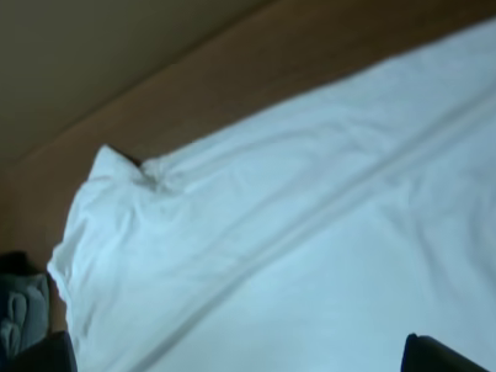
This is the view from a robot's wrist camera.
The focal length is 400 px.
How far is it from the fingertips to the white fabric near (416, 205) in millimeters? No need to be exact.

About 298 mm.

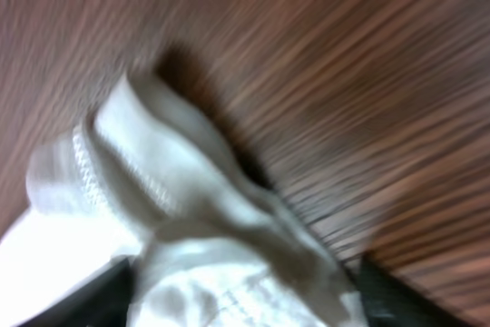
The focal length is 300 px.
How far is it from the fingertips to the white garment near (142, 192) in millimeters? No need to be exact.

About 43 mm.

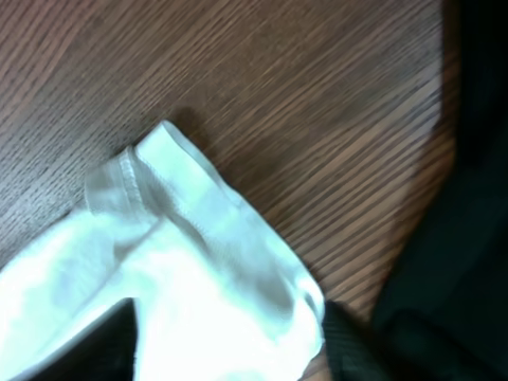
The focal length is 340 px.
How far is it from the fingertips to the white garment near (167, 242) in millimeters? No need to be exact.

About 72 mm.

